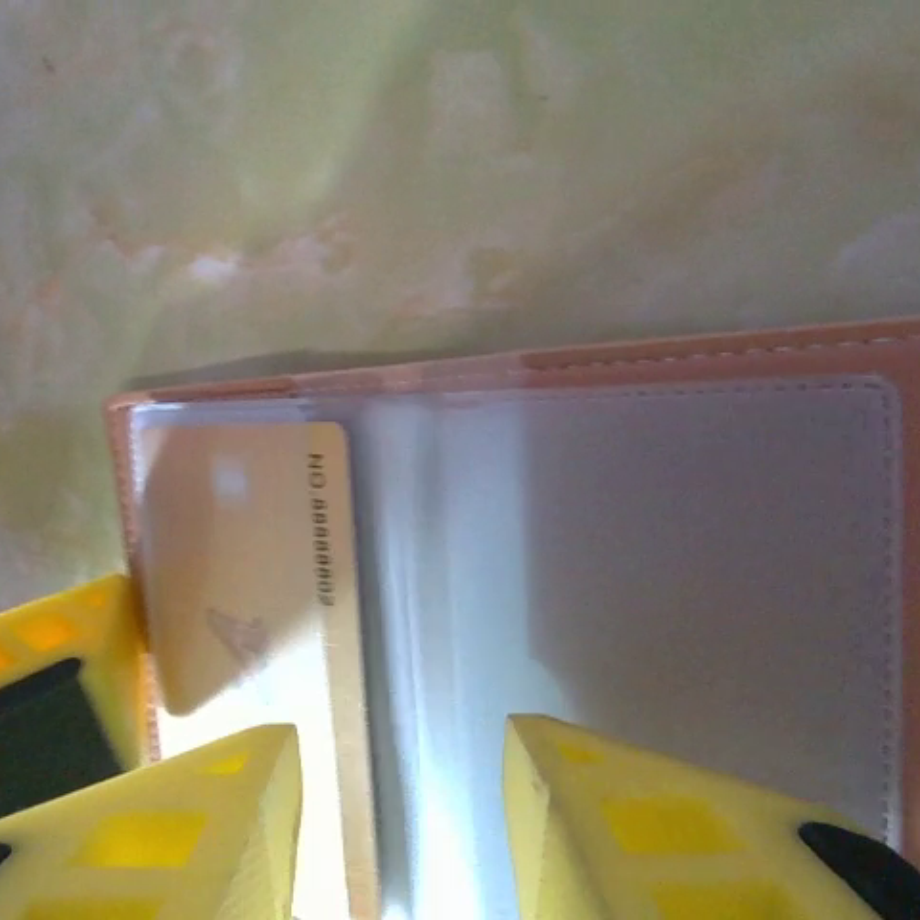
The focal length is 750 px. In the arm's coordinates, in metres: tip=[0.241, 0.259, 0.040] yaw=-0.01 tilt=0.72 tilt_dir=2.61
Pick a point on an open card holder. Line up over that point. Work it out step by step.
Open card holder: pixel (631, 575)
Going straight down, the gripper lands at: (493, 693)
Offset right in the image ~ 0.021 m
Offset up in the image ~ 0.020 m
Image right, in the arm's axes = (cos(yaw), sin(yaw)) = (cos(-0.01), sin(-0.01)) = (1.000, -0.010)
Image up, in the arm's axes = (-sin(yaw), cos(yaw)) = (0.010, 1.000)
Move = offset right * image right + offset up * image up = 0.021 * (1.000, -0.010) + 0.020 * (0.010, 1.000) = (0.021, 0.020) m
Goal = tip + move = (0.241, 0.259) + (0.021, 0.020) = (0.262, 0.279) m
Distance to move = sqrt(0.021**2 + 0.020**2) = 0.029 m
Lined up already (within 0.02 m)? 0.029 >= 0.02, so no
